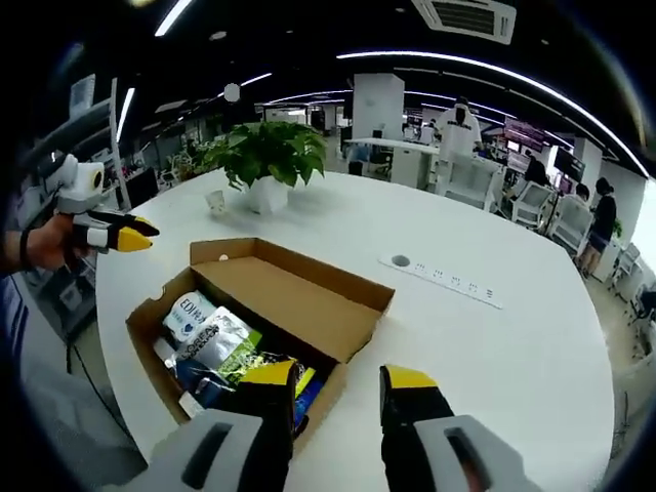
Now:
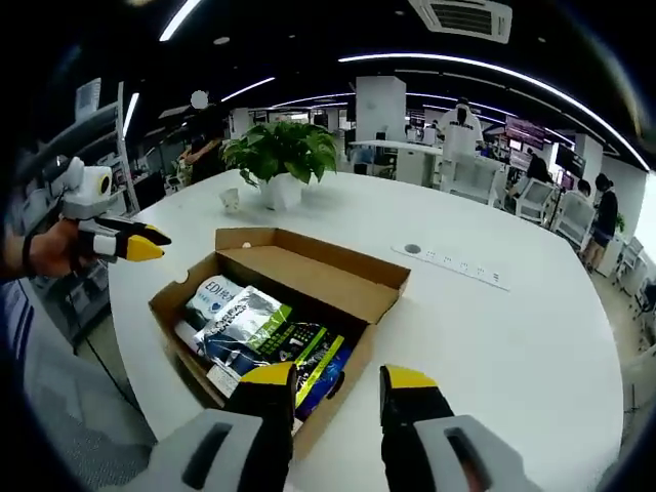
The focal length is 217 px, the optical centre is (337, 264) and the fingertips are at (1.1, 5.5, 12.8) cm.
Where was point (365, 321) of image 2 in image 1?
[334, 359]
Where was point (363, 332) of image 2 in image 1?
[334, 368]
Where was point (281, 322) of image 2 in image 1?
[250, 350]
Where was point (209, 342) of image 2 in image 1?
[180, 367]
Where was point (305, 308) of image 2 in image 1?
[274, 337]
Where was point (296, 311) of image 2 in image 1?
[265, 339]
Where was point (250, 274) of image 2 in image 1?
[222, 294]
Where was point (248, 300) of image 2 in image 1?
[219, 323]
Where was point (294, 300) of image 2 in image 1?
[264, 327]
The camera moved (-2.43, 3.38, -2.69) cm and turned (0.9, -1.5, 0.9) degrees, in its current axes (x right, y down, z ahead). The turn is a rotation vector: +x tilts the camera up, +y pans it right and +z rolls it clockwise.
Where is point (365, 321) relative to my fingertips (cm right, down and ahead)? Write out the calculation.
Match in image 1: (334, 359)
Lens distortion: too large to triangulate
Depth by eye ≈ 21.4 cm
Right of the camera ≈ 2.9 cm
Down from the camera ≈ 5.8 cm
From the fingertips = (right, down, depth) - fingertips = (2.9, 5.8, 21.4) - (1.1, 5.5, 12.8) = (1.8, 0.3, 8.6) cm
Would the fingertips close on that exact spot? no
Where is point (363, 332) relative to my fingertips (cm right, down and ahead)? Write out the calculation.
Match in image 1: (334, 368)
Lens distortion: too large to triangulate
Depth by eye ≈ 22.0 cm
Right of the camera ≈ 2.8 cm
Down from the camera ≈ 7.2 cm
From the fingertips = (right, down, depth) - fingertips = (2.8, 7.2, 22.0) - (1.1, 5.5, 12.8) = (1.7, 1.7, 9.2) cm
Would the fingertips close on that exact spot? no
